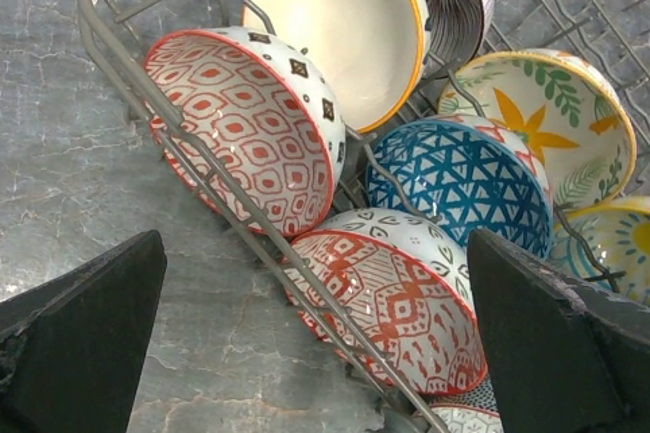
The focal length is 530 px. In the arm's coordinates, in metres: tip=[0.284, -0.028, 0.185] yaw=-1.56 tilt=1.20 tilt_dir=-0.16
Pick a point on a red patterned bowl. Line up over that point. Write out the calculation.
Red patterned bowl: at (403, 306)
Where the gripper would land: (197, 286)
Gap right in the picture ≈ 0.119 m
Gap up in the picture ≈ -0.011 m
Picture right, in the arm's axes = (cos(yaw), sin(yaw)) = (cos(-1.56), sin(-1.56)) = (0.011, -1.000)
Picture up, in the arm's axes = (-sin(yaw), cos(yaw)) = (1.000, 0.011)
Move = gap right × picture right + gap up × picture up = 0.119 × (0.011, -1.000) + (-0.011) × (1.000, 0.011) = (-0.010, -0.119) m
Target = tip + move = (0.284, -0.028) + (-0.010, -0.119) = (0.274, -0.147) m
Length of the move = √((-0.010)² + (-0.119)²) = 0.119 m
Already lined up (within 0.02 m)? 0.119 ≥ 0.02, so no
